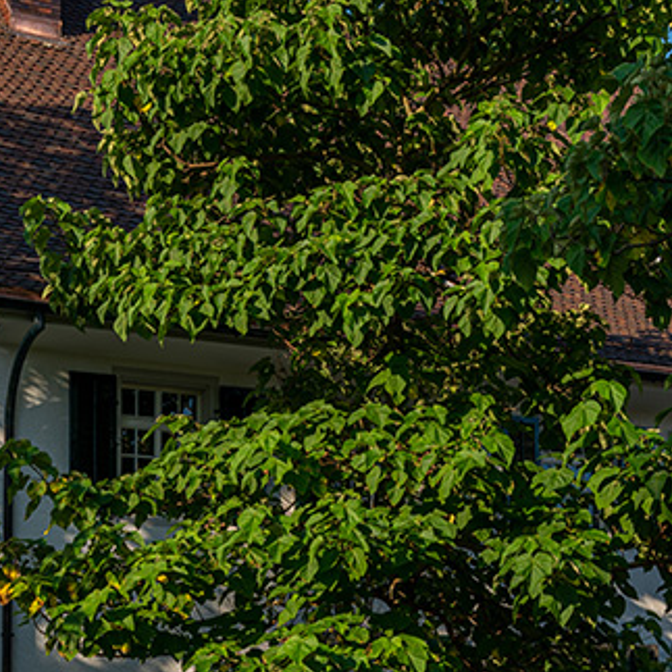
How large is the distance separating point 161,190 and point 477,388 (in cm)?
294

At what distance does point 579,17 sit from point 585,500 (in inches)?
151

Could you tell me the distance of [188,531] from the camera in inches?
500

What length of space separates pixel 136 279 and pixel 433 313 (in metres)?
2.52

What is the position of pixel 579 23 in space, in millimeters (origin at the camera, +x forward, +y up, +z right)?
(14102, 2427, 1895)

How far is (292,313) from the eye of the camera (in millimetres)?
14435

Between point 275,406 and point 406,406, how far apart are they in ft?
3.89

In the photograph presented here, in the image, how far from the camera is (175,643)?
517 inches

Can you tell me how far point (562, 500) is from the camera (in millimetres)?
12780

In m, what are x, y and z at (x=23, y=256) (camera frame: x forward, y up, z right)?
(17.30, 0.77, -3.04)

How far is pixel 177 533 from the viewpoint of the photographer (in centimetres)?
1273

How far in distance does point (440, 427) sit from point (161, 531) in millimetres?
6254

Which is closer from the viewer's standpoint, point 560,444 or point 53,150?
point 560,444

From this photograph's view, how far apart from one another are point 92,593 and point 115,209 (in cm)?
718

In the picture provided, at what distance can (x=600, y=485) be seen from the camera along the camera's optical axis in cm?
1212

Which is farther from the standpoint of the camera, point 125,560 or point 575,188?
point 125,560

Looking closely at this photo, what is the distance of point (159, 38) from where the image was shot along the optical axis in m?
13.2

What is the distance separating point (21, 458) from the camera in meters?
13.0

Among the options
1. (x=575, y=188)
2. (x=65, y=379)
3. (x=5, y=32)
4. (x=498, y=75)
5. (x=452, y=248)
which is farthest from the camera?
(x=5, y=32)

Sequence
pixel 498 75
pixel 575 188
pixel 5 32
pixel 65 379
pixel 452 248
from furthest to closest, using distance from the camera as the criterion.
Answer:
pixel 5 32 → pixel 65 379 → pixel 498 75 → pixel 452 248 → pixel 575 188

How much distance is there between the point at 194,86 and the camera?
1322cm

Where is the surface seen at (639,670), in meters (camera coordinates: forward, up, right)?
(13.92, -2.63, 2.38)

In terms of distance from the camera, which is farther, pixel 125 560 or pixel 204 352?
pixel 204 352
